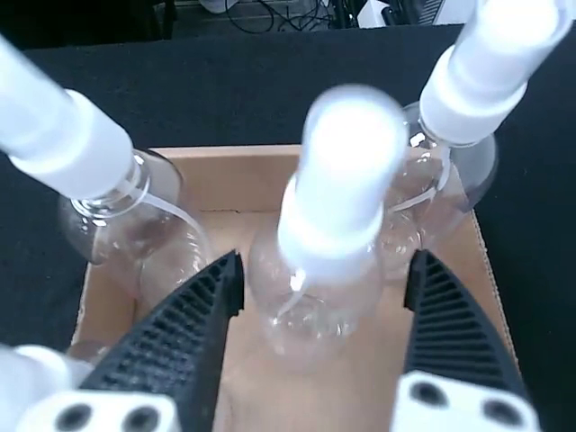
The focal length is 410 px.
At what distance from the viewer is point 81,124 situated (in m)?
0.090

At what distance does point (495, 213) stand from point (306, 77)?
138 mm

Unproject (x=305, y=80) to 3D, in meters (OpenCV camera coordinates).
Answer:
(0.014, -0.084, 0.261)

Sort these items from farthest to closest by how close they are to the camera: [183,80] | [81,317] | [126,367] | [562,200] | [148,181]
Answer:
[183,80] > [562,200] > [81,317] > [148,181] > [126,367]

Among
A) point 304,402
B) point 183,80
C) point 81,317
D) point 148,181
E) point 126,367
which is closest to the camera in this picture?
point 126,367

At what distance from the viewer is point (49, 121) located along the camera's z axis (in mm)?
83

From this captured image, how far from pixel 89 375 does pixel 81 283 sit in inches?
5.67

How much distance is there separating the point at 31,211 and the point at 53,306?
0.193 ft

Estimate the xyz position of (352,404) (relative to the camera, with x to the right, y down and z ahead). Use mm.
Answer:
(30, 84, 178)

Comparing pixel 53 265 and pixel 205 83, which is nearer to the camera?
pixel 53 265

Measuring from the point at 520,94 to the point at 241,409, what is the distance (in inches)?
6.28

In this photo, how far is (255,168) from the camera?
0.600 ft

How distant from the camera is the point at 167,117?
0.253 meters

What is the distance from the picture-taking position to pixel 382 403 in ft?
0.584

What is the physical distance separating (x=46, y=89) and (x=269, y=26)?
1.335 metres

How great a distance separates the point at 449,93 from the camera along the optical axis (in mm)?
99

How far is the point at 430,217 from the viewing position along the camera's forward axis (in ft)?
0.480

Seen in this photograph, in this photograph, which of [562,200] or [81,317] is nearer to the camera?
[81,317]

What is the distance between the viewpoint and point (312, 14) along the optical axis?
1.312 metres

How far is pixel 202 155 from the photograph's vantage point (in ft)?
0.574

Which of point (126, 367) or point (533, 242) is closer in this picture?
point (126, 367)

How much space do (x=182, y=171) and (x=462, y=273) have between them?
0.421 ft

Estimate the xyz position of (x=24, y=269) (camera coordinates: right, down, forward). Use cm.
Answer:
(-13.5, 3.0, 21.3)
